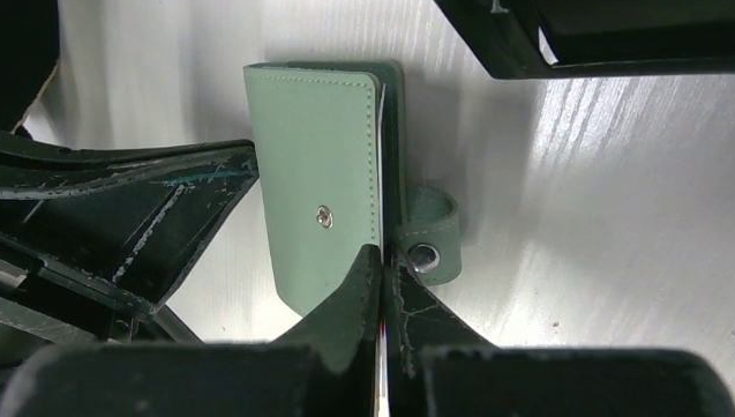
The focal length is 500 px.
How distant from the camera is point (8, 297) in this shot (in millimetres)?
183

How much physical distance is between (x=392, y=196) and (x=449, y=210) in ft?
0.063

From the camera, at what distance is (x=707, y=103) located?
10.8cm

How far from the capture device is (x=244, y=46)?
21.9 cm

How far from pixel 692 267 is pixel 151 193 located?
0.623ft

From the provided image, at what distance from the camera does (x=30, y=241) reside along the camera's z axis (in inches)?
7.39

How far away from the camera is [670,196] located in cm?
11.9

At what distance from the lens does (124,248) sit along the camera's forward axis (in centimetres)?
20.7

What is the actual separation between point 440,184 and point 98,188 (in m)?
0.131

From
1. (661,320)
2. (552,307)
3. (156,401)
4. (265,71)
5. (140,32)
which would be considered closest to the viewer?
(156,401)

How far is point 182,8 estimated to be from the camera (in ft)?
0.798

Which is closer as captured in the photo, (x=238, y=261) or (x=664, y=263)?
(x=664, y=263)

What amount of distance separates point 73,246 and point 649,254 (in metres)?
0.201

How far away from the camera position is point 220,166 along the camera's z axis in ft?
0.700

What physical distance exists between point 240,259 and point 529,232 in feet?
0.585

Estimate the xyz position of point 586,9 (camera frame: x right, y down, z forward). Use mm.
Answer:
(38, -34, 83)

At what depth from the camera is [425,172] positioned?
0.170 metres

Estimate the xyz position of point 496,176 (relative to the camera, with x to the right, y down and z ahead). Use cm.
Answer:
(4.0, -1.0, 15.1)

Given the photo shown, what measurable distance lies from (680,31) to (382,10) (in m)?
0.101

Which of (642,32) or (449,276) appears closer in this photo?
(642,32)

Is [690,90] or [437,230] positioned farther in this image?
[437,230]

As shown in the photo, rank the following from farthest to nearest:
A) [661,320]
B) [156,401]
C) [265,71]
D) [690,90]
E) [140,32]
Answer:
[140,32]
[265,71]
[661,320]
[690,90]
[156,401]

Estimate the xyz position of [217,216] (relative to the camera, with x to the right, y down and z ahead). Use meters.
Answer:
(-0.065, 0.003, 0.221)
